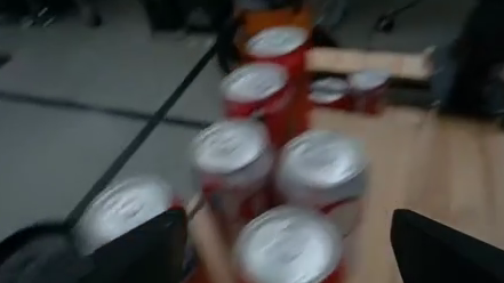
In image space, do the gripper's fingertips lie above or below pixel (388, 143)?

below

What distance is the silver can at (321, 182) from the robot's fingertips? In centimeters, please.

12.5

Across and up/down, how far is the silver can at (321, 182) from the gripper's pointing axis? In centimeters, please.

right by 2.8 and down by 3.5

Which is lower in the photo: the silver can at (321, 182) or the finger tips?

the finger tips

